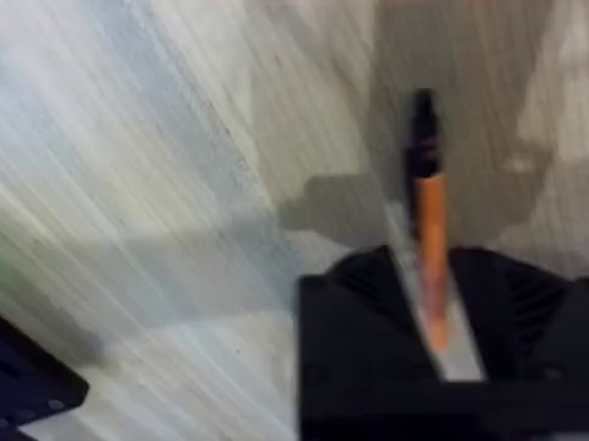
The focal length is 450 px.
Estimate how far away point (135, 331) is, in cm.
23.3
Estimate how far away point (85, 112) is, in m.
0.161
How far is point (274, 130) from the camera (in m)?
0.168
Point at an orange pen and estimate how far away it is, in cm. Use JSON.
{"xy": [425, 170], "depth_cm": 17.6}
